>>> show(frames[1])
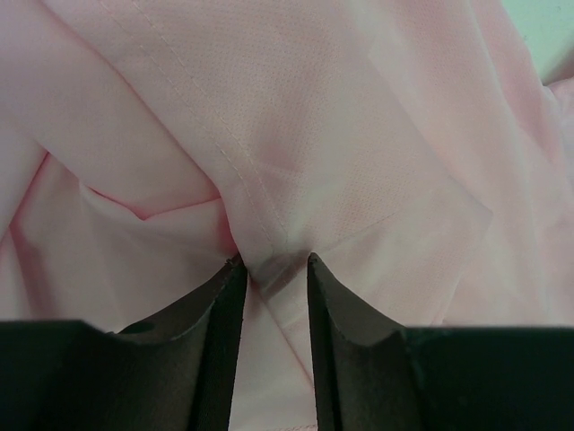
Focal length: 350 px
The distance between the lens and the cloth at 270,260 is 14.3 cm.
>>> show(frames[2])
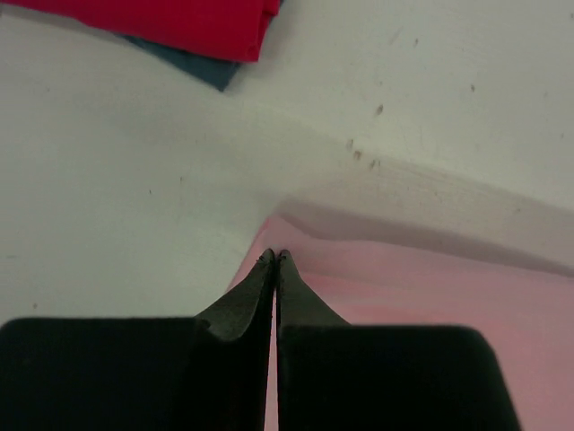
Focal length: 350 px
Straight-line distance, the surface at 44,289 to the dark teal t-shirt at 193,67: 23.7 cm.
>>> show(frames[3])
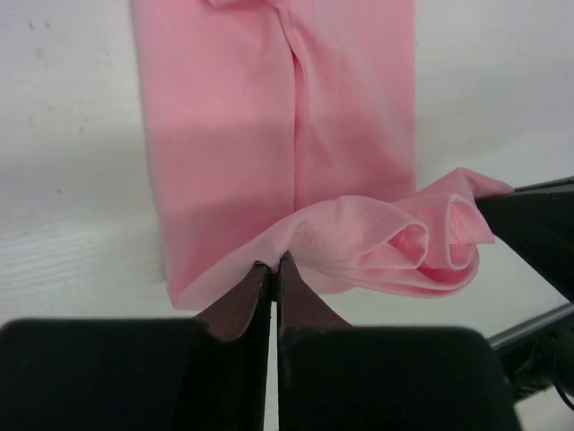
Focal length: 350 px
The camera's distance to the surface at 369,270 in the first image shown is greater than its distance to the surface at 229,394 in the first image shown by 6.1 cm.
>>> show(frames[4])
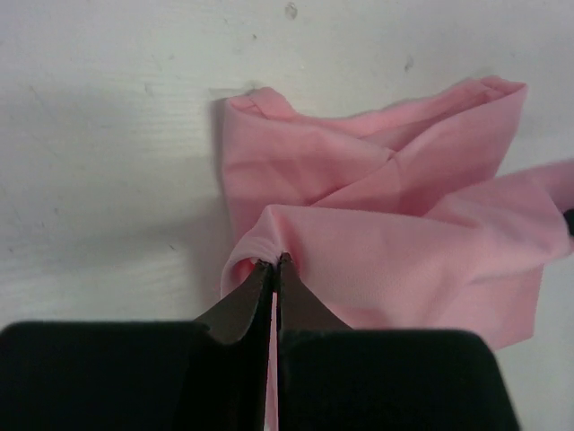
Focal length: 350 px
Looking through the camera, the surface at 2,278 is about 14.9 cm away.
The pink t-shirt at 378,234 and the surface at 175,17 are 13.5 cm apart.
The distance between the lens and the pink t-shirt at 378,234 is 16.6 cm.
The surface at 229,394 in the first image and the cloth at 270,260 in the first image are 5.4 cm apart.
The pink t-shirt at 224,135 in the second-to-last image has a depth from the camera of 23.6 cm.
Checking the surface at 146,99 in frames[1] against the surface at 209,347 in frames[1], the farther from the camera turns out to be the surface at 146,99 in frames[1].
